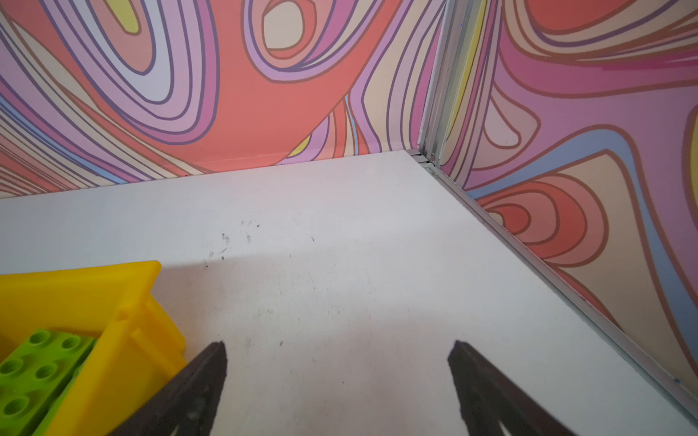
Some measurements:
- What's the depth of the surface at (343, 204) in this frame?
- 12.7 in
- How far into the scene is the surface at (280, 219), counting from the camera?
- 11.7 in
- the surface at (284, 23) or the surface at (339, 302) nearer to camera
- The surface at (339, 302)
